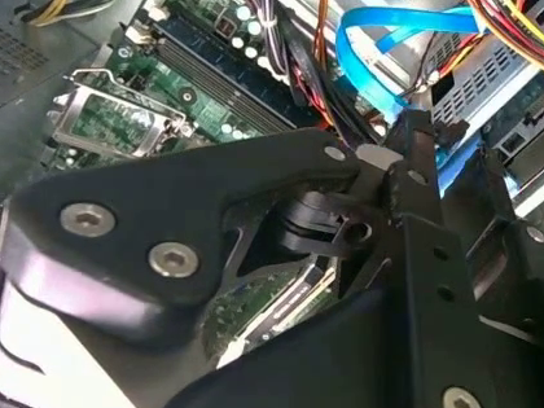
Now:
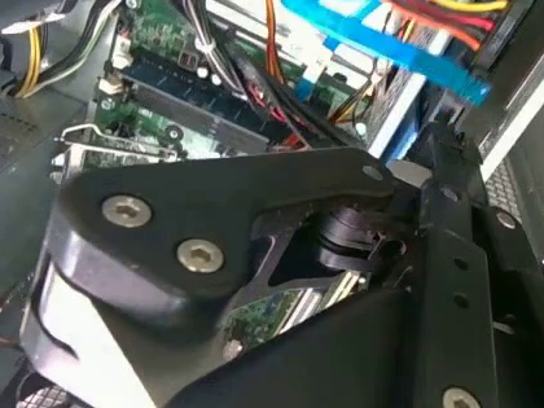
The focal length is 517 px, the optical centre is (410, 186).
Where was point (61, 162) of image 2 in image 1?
[63, 102]
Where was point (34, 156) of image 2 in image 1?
[38, 91]
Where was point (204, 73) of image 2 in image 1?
[239, 43]
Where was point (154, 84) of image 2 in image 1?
[188, 44]
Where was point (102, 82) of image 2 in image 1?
[131, 30]
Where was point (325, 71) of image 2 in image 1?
hidden
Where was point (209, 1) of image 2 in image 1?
out of view
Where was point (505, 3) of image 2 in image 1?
out of view
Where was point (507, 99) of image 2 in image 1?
out of view
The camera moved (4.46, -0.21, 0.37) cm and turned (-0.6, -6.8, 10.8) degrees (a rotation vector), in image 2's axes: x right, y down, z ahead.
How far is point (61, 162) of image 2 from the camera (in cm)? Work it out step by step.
Match in image 1: (63, 102)
Lens distortion: too large to triangulate
Depth by eye ≈ 32.0 cm
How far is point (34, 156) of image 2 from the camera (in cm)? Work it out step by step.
Match in image 1: (38, 91)
Lens distortion: too large to triangulate
Depth by eye ≈ 29.5 cm
